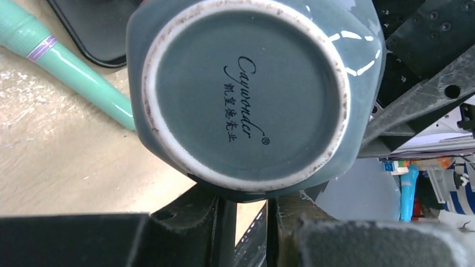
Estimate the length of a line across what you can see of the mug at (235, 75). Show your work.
Actual size ~ 6.6 cm
Edge pixels: (129, 75), (380, 75)
Apparent size = 380 - 129 = 251 px
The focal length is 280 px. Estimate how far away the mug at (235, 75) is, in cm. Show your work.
Distance = focal length * actual size / apparent size = 280 * 6.6 / 251 = 7.4 cm
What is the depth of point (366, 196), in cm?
89.6
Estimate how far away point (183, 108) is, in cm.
7.4
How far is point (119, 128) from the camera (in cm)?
38.8
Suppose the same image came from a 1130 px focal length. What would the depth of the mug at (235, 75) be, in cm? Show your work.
Distance = focal length * actual size / apparent size = 1130 * 6.6 / 251 = 29.7 cm
